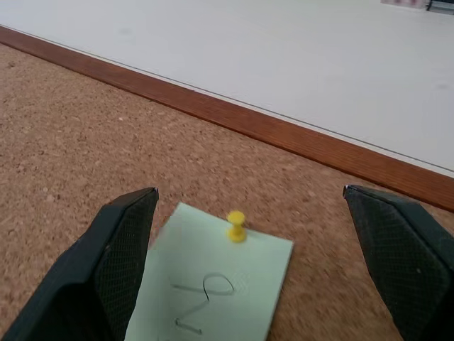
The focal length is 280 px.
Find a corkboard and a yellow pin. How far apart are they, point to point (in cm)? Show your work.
Corkboard: pixel (305, 284), depth ≈ 9.9 cm
Yellow pin: pixel (235, 225), depth ≈ 11.1 cm
Difference in the image plane ≈ 3.1 cm
Depth difference = 11.1 − 9.9 = 1.2 cm
Total distance = √(difference in the image plane² + depth difference²) = √(3.1² + 1.2²) = 3.3 cm
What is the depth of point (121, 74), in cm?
18.6
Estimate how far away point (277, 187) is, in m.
0.126
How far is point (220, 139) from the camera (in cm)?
14.6
